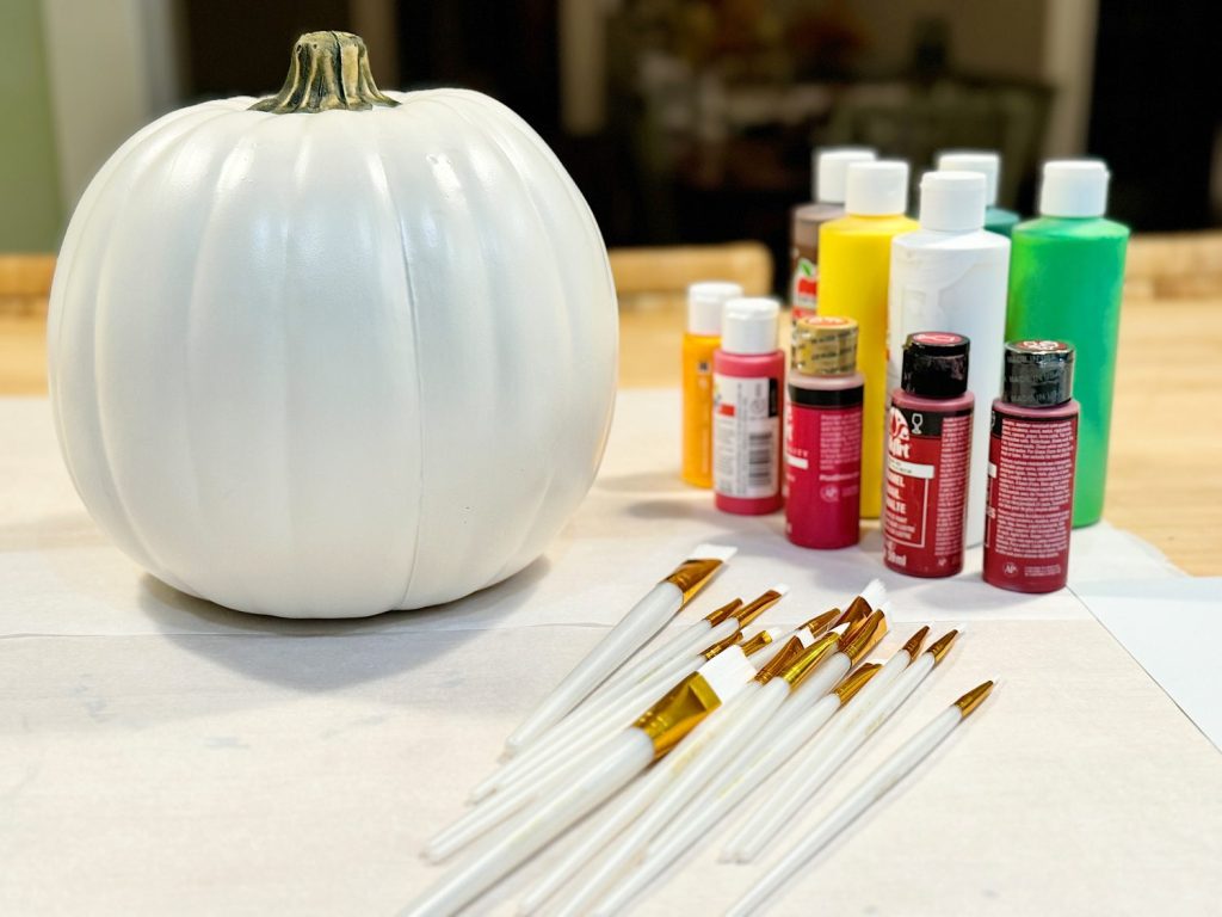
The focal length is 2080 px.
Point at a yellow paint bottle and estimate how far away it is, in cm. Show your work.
Pixel: (865, 291)
Edges: (865, 164), (865, 516)
Size in pixels = 516 − 164 = 352 px
Real size ≈ 16.0 cm
Depth = focal length × real size / size in pixels = 2080 × 16.0 / 352 = 94.5 cm
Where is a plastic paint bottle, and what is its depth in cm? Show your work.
Pixel: (954, 300)
Edges: (943, 174), (979, 542)
Size in pixels = √((979 − 943)² + (542 − 174)²) = 370 px
Real size ≈ 16.0 cm
Depth = focal length × real size / size in pixels = 2080 × 16.0 / 370 = 89.9 cm
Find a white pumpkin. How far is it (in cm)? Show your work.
Pixel: (333, 346)
Edges: (54, 400), (611, 293)
Size in pixels = √((611 − 54)² + (400 − 293)²) = 567 px
Real size ≈ 22.3 cm
Depth = focal length × real size / size in pixels = 2080 × 22.3 / 567 = 81.8 cm
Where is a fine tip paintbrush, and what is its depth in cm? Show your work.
Pixel: (561, 758)
Edges: (424, 856), (740, 631)
Size in pixels = √((740 − 424)² + (856 − 631)²) = 388 px
Real size ≈ 13.8 cm
Depth = focal length × real size / size in pixels = 2080 × 13.8 / 388 = 74.0 cm
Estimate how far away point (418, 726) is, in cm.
78.6
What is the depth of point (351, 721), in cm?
79.0
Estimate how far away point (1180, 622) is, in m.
0.860
